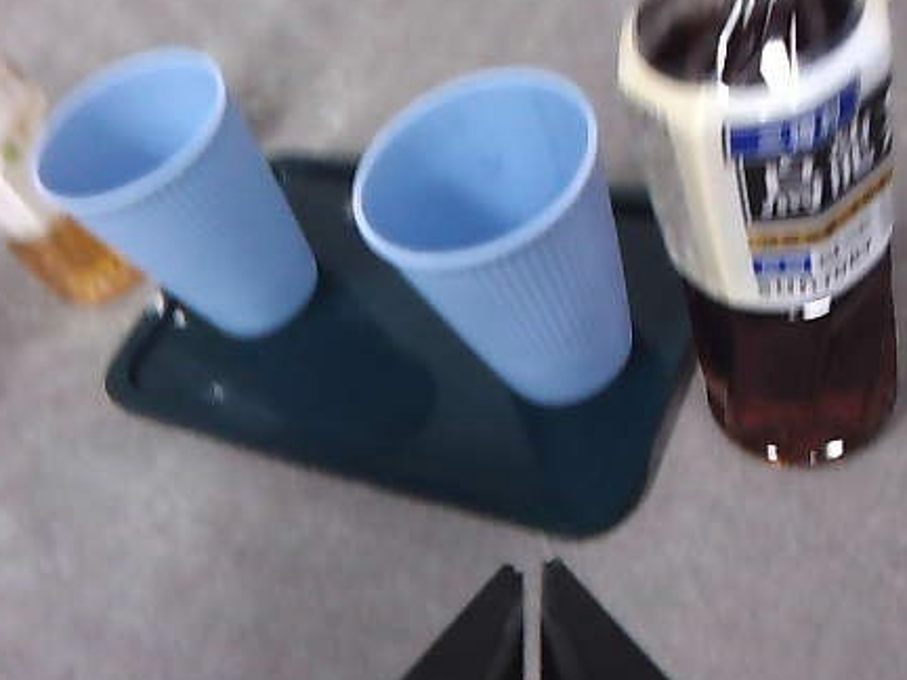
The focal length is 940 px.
So, the blue cup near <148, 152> or the bottle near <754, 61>, which would you say is farther from the gripper's fingertips?
the blue cup
which direction should the gripper slide sideways so it gets closer to the tray near <364, 391>?
left
Is 10 centimeters of forward travel too little to carry the fingertips to the point where they line up with the tray near <364, 391>? (yes/no)
yes
With respect to the picture, does the bottle head down or up to reach the tray near <364, 391>?
down
